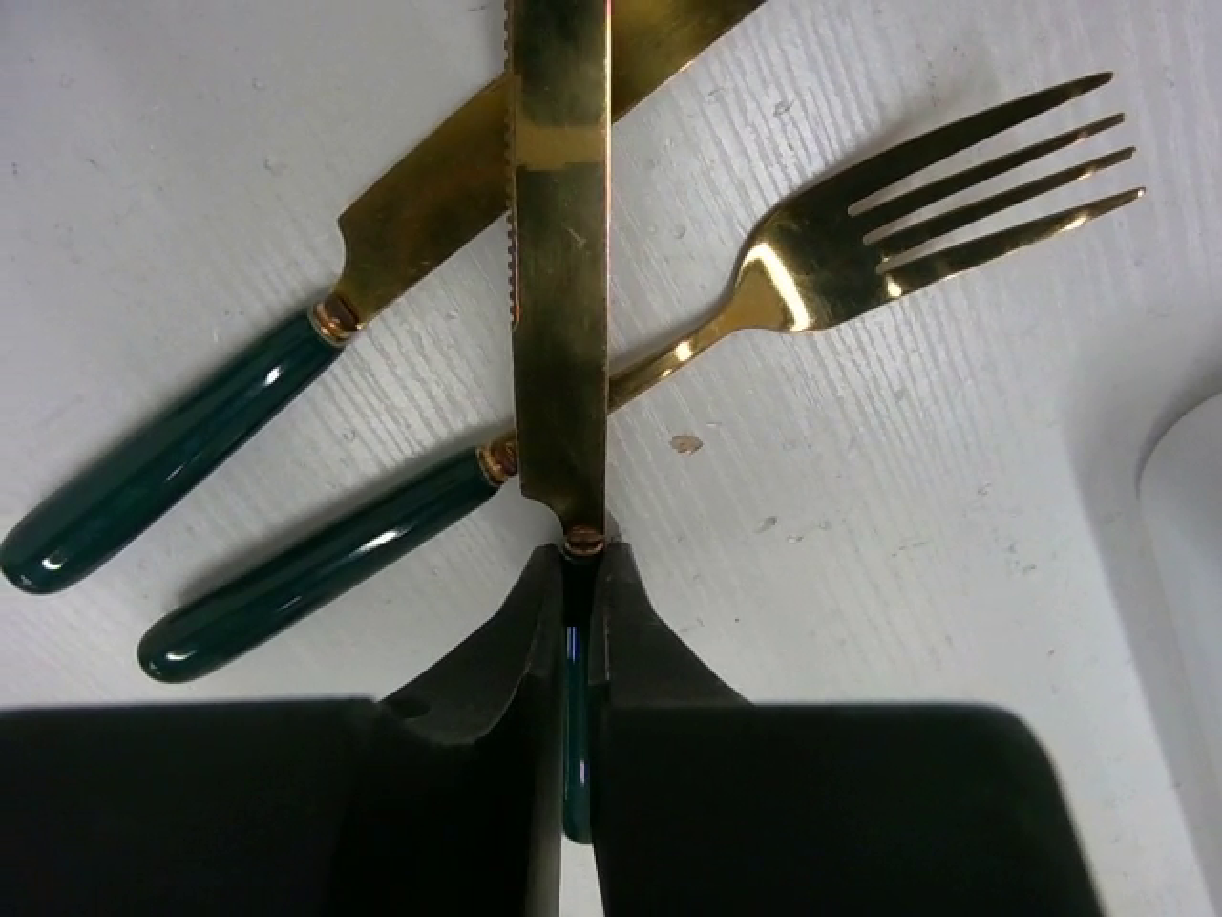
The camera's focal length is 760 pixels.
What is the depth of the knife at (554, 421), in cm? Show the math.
True span ≈ 1.5 cm
Opposite edges: (518, 421), (606, 421)
Apparent span = 606 − 518 = 88 px
Distance = focal length × true span ÷ apparent span = 760 × 1.5 ÷ 88 = 13.0 cm
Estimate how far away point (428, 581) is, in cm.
15.3
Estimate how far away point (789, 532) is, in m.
0.150
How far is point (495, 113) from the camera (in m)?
0.114
